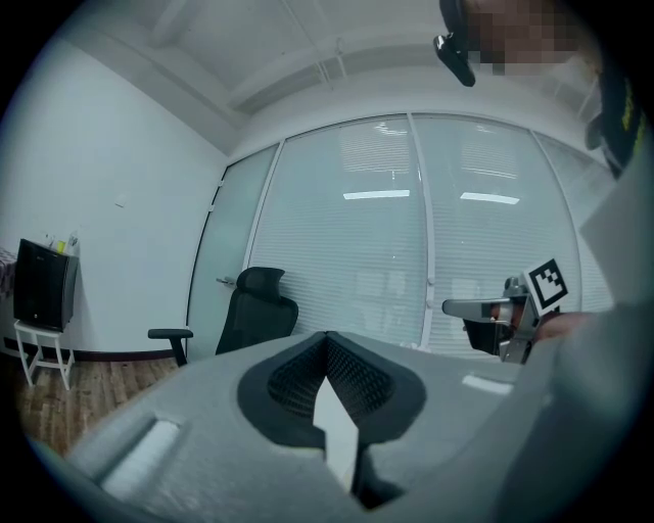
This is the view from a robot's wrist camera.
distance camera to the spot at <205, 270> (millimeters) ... 1268
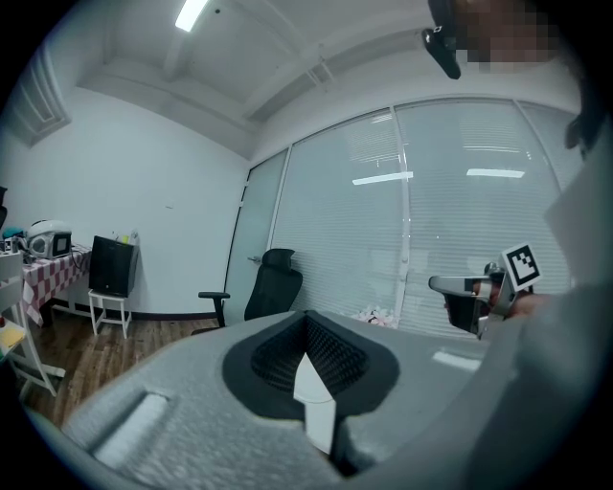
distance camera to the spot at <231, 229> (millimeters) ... 1964
